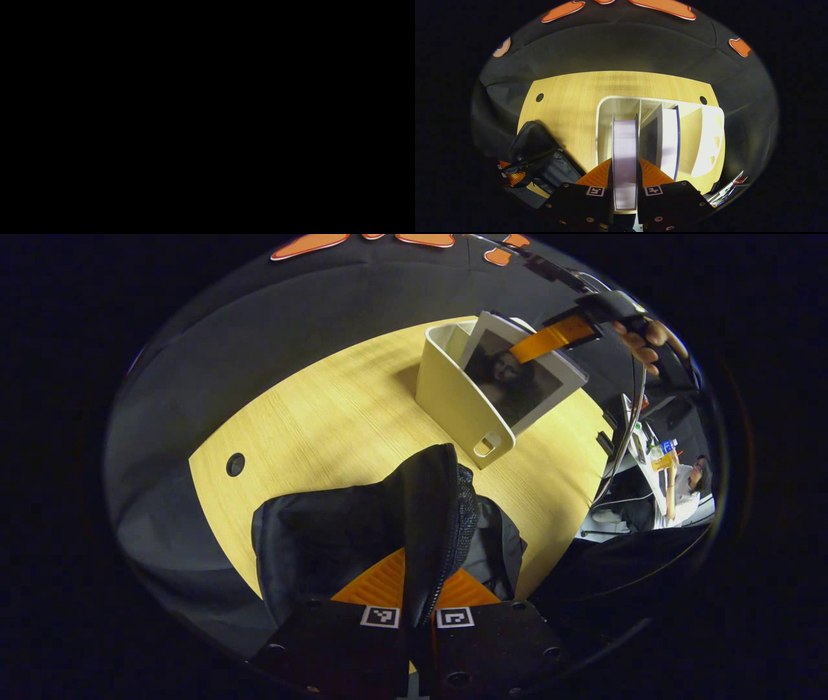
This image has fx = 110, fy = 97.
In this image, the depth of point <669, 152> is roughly 132 millimeters.
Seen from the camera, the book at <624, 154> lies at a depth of 135 millimeters.
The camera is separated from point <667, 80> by 427 millimeters.
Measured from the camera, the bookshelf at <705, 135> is 198 millimeters away.
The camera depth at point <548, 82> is 424 millimeters.
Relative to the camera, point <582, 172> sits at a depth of 307 millimeters.
